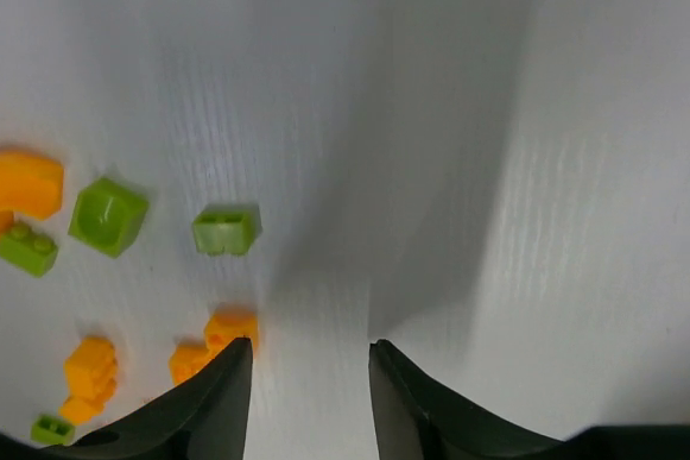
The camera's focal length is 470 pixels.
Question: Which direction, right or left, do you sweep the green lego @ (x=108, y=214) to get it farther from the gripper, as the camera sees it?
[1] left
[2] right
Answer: [1] left

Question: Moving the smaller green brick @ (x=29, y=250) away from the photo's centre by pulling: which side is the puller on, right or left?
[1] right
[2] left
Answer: [2] left

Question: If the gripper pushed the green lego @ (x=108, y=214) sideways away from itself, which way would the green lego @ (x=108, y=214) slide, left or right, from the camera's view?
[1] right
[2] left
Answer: [2] left

